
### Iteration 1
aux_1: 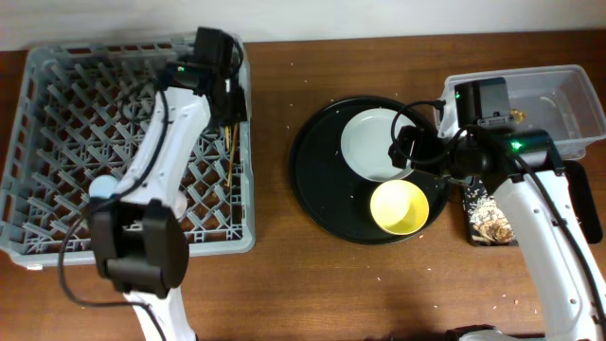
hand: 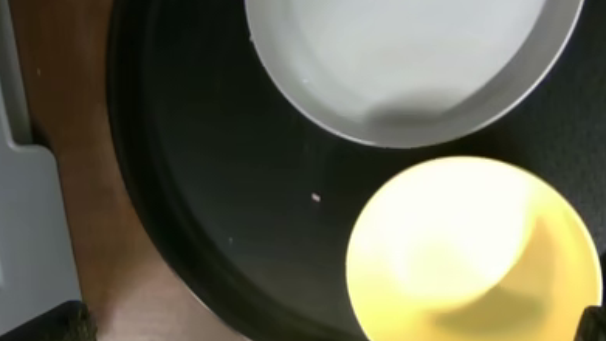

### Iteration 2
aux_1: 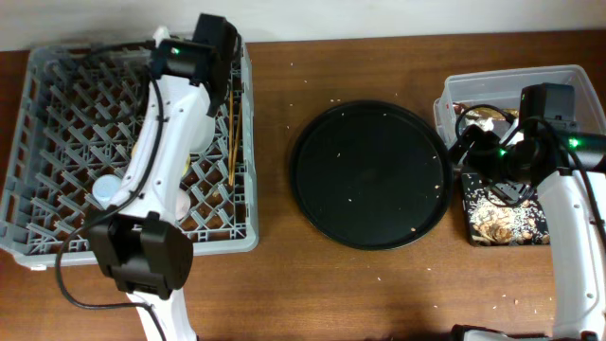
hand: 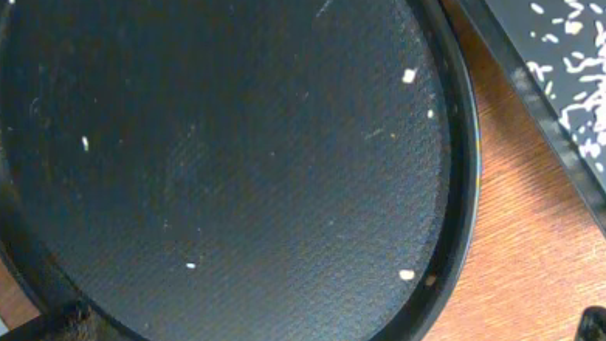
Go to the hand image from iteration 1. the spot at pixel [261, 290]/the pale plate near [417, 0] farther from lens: spot at pixel [261, 290]
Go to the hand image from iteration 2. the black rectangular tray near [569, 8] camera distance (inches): 9.0
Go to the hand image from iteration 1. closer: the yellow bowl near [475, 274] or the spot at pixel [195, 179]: yellow bowl near [475, 274]
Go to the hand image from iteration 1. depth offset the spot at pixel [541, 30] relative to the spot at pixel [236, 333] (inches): -4.3
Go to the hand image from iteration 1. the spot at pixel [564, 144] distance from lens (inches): 10.2
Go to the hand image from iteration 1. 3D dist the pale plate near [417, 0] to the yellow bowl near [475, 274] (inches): 6.1
